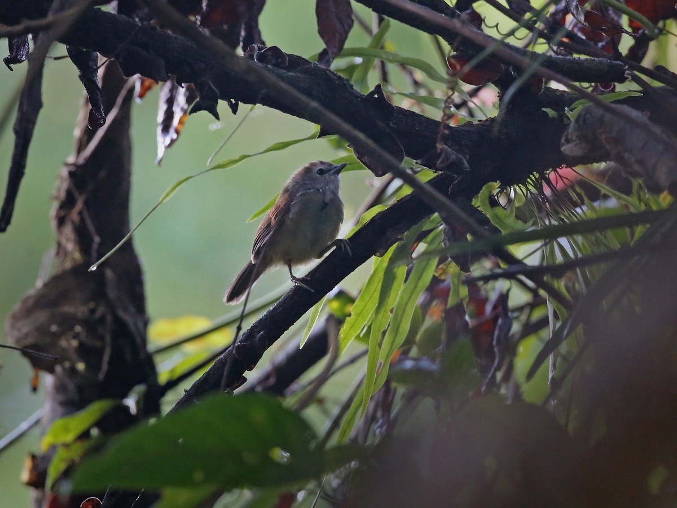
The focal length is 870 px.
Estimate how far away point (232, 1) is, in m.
0.507
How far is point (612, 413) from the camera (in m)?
0.310
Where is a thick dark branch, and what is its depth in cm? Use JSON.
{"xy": [321, 287], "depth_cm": 47.6}
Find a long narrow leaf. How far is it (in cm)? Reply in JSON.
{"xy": [187, 178], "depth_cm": 50.5}
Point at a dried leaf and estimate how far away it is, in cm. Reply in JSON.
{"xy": [172, 114], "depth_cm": 55.3}
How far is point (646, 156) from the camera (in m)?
0.371
